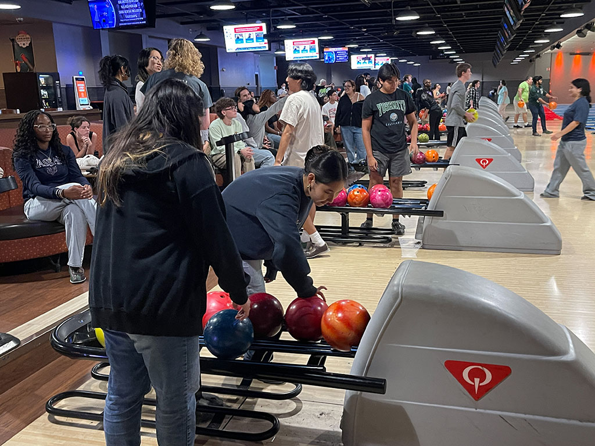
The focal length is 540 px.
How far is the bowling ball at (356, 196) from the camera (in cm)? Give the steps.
Edges: (347, 197), (369, 197)
True span ≈ 19.1 cm
Apparent span = 369 - 347 = 22 px
Depth = focal length × true span / apparent span = 540 × 19.1 / 22 = 468.8 cm
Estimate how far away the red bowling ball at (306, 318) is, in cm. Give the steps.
Edges: (313, 296), (313, 341)
True span ≈ 19.4 cm
Apparent span = 341 - 296 = 45 px
Depth = focal length × true span / apparent span = 540 × 19.4 / 45 = 232.8 cm
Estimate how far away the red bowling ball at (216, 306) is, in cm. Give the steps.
Edges: (227, 293), (203, 328)
True span ≈ 19.6 cm
Apparent span = √((227 - 203)² + (328 - 293)²) = 42 px
Depth = focal length × true span / apparent span = 540 × 19.6 / 42 = 252.0 cm
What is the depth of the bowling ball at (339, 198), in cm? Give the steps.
Edges: (345, 188), (331, 206)
True span ≈ 19.9 cm
Apparent span = √((345 - 331)² + (206 - 188)²) = 23 px
Depth = focal length × true span / apparent span = 540 × 19.9 / 23 = 467.2 cm
